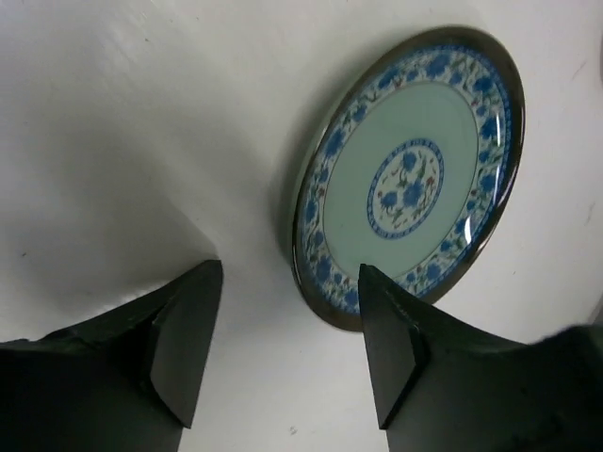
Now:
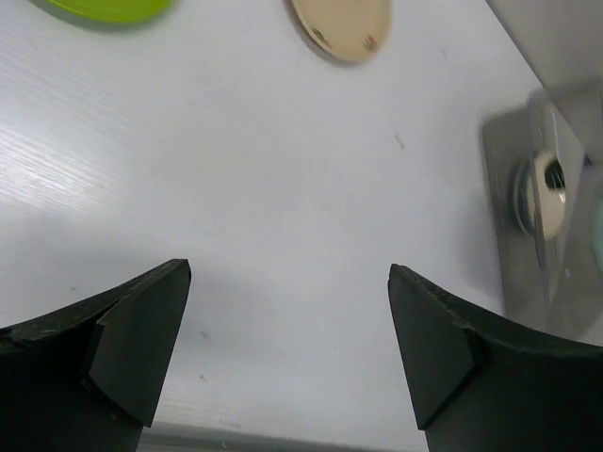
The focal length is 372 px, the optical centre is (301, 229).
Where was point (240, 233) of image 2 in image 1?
hidden
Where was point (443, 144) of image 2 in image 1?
out of view
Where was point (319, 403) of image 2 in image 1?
out of view
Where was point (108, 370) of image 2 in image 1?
on the gripper
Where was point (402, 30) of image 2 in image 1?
out of view
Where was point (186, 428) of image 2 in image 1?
out of view
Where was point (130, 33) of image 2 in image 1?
out of view
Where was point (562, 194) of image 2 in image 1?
out of view
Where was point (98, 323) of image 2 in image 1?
on the gripper
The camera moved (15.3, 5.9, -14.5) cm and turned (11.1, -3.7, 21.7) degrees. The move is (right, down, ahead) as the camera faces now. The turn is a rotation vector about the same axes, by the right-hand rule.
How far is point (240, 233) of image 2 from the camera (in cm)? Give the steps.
Match in image 1: hidden, so can't triangulate
Depth ≈ 36.0 cm
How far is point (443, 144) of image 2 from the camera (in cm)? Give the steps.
Match in image 1: out of view, so can't triangulate
Depth ≈ 53.2 cm
